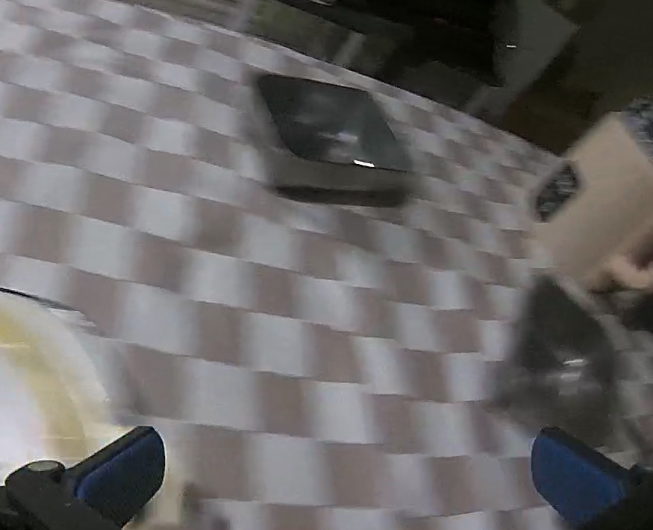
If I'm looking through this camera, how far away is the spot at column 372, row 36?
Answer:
1689 millimetres
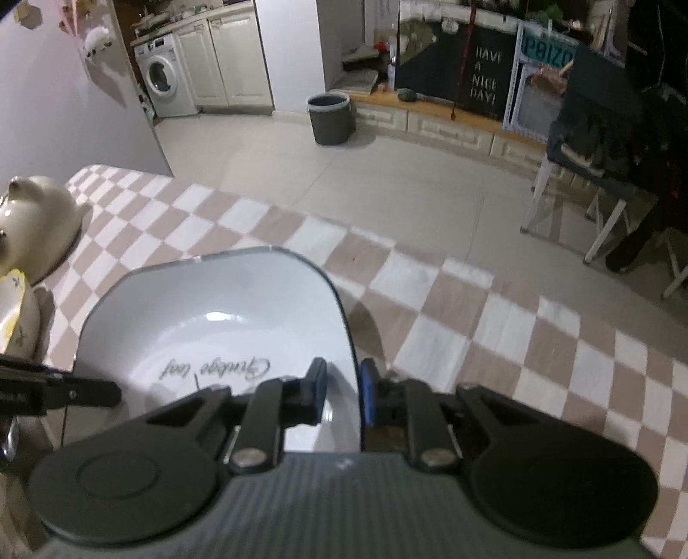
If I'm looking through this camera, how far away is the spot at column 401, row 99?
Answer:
1574 millimetres
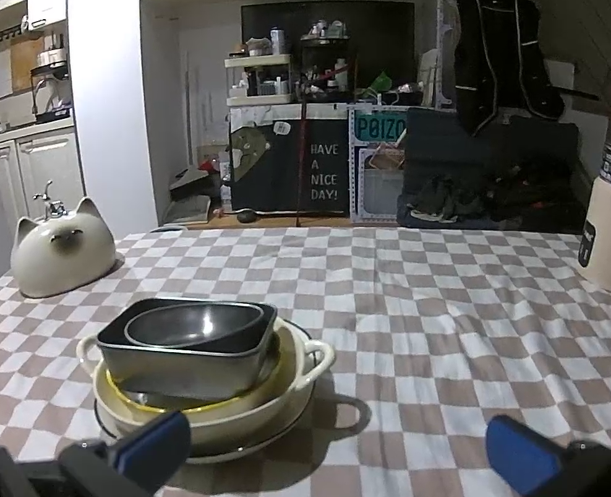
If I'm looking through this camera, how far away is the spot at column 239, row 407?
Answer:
314 millimetres
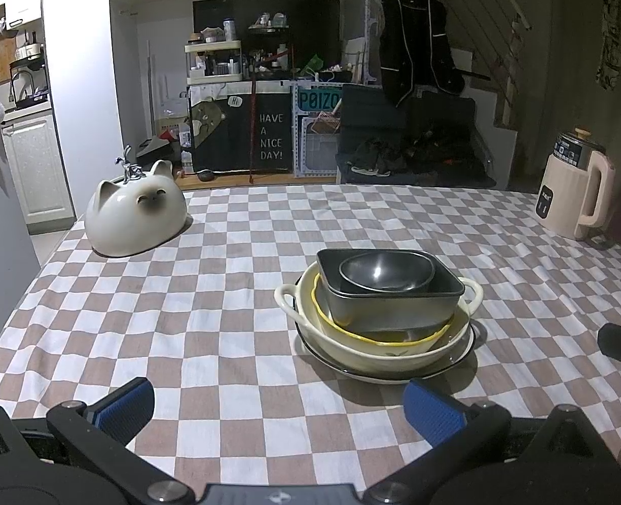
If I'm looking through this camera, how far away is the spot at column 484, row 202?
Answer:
811 millimetres
